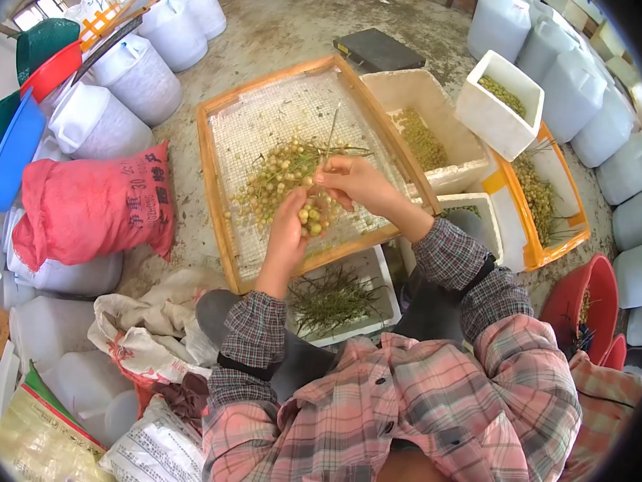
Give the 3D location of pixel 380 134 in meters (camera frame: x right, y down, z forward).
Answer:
(0.156, -0.269, 0.573)

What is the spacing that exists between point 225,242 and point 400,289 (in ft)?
1.744

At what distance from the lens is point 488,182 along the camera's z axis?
71.9 cm

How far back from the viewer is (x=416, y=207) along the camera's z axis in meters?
0.335

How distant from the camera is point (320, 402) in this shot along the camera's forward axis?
23.3 centimetres

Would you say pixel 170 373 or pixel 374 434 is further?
pixel 170 373

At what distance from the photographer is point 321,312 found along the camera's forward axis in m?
0.723

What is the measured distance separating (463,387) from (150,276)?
1.216 m

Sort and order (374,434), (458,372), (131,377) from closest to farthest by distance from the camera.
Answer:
(374,434) → (458,372) → (131,377)

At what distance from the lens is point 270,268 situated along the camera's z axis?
1.177ft

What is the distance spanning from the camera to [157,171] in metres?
0.823

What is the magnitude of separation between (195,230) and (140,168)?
1.207 feet

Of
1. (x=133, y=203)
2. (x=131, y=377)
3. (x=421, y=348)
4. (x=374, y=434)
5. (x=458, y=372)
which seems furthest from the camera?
(x=133, y=203)

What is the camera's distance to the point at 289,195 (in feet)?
1.292

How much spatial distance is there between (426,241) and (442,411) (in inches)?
8.81

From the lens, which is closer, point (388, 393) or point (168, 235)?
point (388, 393)

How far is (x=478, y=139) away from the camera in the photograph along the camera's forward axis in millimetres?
665

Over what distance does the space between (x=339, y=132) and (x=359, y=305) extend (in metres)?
0.516

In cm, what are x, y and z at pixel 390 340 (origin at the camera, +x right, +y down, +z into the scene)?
(13.7, 19.3, 43.9)

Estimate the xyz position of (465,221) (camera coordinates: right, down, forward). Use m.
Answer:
(0.284, -0.037, 0.420)

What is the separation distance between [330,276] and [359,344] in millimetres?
401

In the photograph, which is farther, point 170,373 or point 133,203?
point 133,203

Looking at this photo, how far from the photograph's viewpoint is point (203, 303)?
413 millimetres
